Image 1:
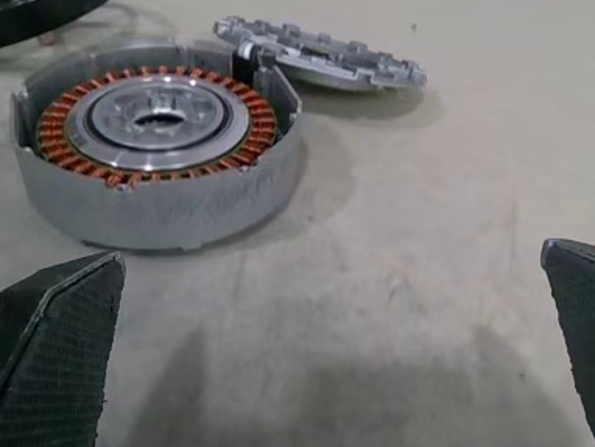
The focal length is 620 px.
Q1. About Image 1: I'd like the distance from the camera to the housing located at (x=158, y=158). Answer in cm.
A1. Approximately 17.8 centimetres

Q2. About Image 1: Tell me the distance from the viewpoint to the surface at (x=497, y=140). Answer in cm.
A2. Approximately 23.3 centimetres

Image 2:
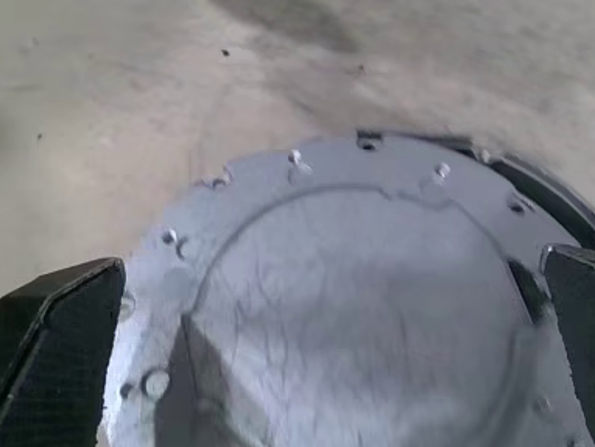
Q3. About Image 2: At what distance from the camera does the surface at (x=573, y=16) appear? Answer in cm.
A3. Approximately 20.3 centimetres

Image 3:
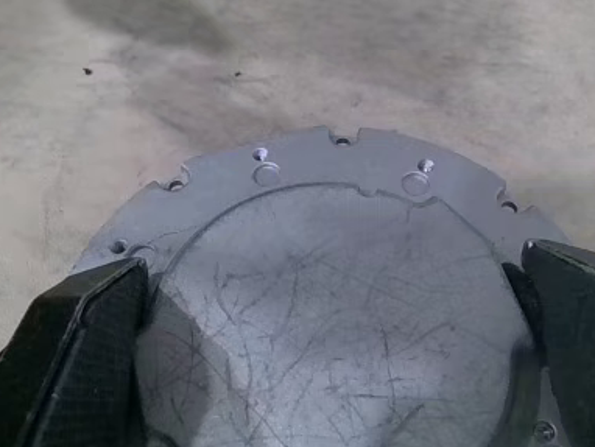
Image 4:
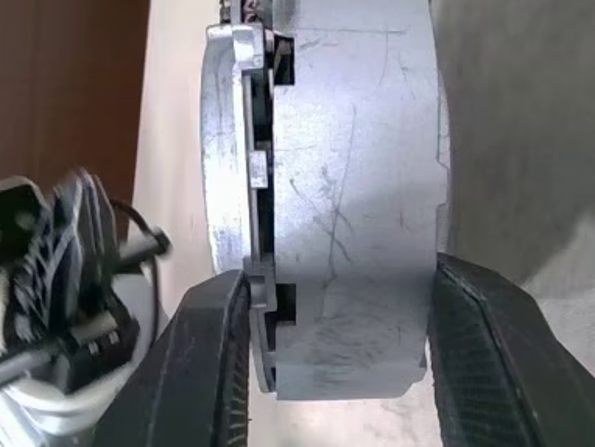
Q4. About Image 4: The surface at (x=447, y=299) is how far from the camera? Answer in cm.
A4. Approximately 8.7 centimetres

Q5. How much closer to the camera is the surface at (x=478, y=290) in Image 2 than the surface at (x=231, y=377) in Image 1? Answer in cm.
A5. 3.2 centimetres

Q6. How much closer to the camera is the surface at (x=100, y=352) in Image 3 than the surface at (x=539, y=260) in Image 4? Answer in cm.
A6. 5.9 centimetres

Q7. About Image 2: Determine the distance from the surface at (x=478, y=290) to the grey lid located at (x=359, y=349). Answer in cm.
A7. Approximately 2.5 centimetres

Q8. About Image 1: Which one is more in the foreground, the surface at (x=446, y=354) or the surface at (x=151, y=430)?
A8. The surface at (x=151, y=430)

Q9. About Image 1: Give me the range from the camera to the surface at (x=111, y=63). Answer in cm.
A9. Approximately 21.8 centimetres

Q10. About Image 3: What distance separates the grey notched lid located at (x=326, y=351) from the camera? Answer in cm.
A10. Approximately 9.4 centimetres

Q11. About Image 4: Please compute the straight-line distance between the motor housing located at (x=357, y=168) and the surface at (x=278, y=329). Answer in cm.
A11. Approximately 2.9 centimetres

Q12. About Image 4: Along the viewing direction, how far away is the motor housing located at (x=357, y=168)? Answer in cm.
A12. Approximately 9.1 centimetres

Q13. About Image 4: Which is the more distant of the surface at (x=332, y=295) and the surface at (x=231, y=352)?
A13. The surface at (x=332, y=295)

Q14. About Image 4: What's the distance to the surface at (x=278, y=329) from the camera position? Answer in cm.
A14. Approximately 9.9 centimetres

